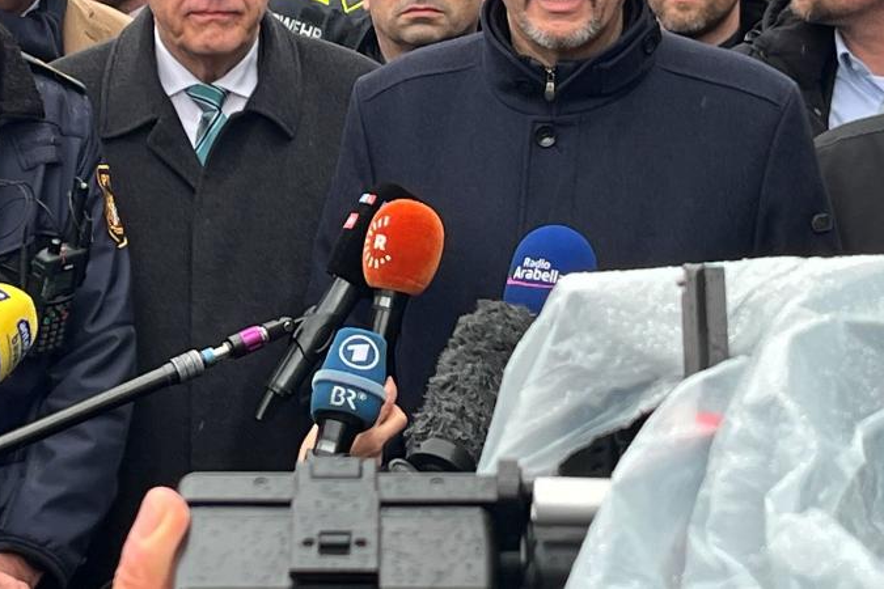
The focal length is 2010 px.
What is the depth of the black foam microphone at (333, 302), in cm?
273.6
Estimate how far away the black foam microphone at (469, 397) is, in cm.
227.3
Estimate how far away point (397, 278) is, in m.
2.785
